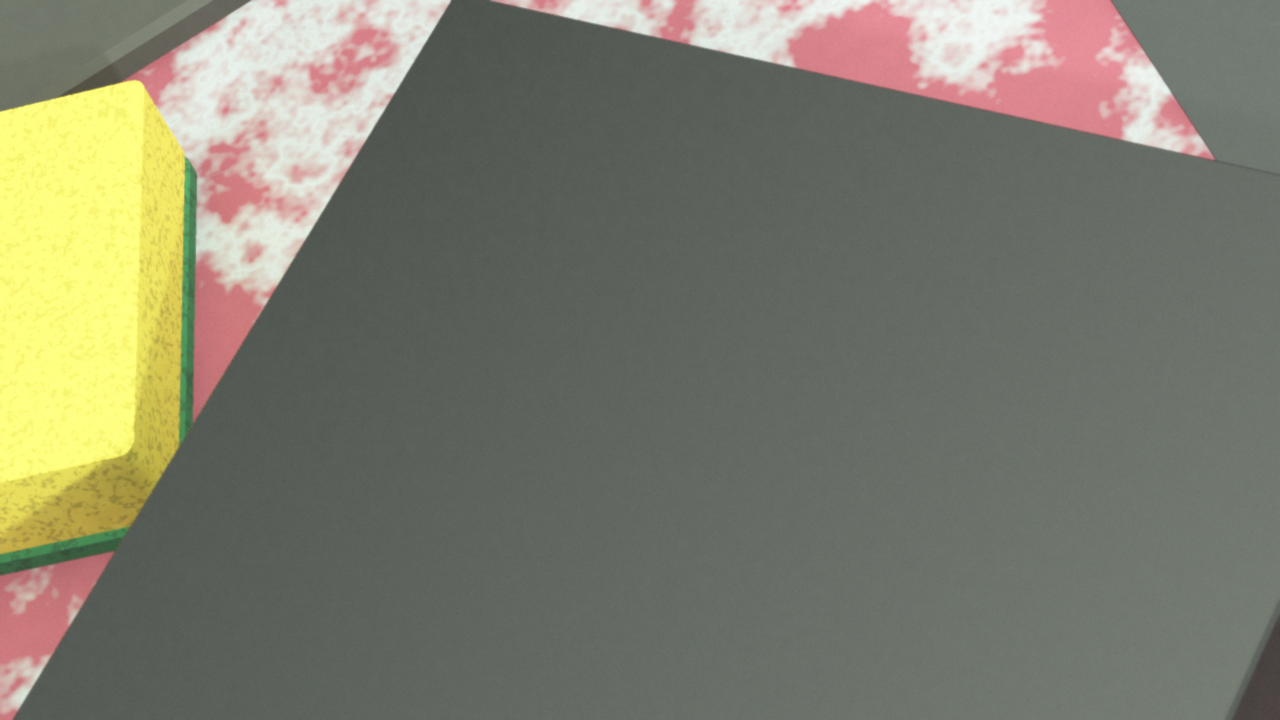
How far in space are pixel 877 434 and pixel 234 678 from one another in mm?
119

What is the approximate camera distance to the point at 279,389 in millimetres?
691

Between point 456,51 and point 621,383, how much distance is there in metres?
0.09

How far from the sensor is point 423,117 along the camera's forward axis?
71.9cm

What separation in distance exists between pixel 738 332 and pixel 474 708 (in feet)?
0.27

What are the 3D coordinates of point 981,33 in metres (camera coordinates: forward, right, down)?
(0.753, 0.068, -0.065)

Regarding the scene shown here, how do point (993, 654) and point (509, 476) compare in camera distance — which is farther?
point (509, 476)

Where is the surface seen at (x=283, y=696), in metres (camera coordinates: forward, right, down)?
(0.652, -0.061, 0.058)

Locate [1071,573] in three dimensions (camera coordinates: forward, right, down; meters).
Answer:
(0.621, 0.070, 0.035)

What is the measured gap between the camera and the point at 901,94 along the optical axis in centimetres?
68.9

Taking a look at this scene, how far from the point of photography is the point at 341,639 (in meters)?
0.66

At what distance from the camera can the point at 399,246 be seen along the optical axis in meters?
0.70

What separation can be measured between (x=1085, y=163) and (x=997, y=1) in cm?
9.6

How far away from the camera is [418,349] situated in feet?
2.25

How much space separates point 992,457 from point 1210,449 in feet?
0.12

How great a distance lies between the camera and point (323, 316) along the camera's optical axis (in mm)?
698

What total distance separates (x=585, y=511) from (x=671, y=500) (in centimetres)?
1.5

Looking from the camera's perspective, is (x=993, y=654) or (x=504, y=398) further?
(x=504, y=398)

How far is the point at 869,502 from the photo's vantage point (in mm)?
640

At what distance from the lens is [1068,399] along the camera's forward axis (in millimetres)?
641
